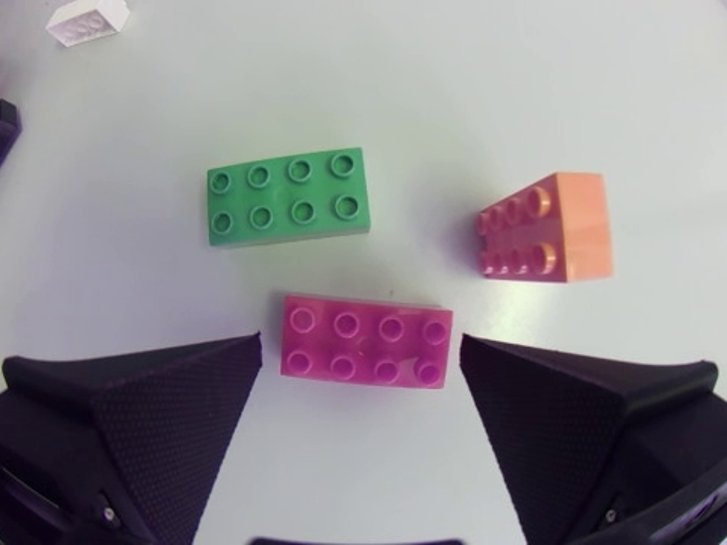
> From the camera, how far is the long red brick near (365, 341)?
The long red brick near (365, 341) sits about 12.3 cm away.
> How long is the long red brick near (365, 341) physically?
6.2 cm or so.
